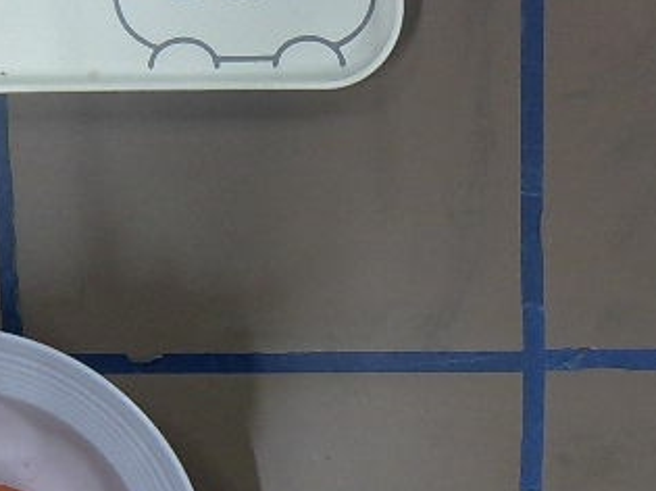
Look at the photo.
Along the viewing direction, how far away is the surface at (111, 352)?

Roughly 46.6 cm from the viewpoint.

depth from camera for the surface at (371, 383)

Maybe 44.9 cm.

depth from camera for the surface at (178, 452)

The camera is 46.5 cm from the surface at (178, 452).

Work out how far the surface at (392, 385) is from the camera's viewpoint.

Around 44.8 cm.

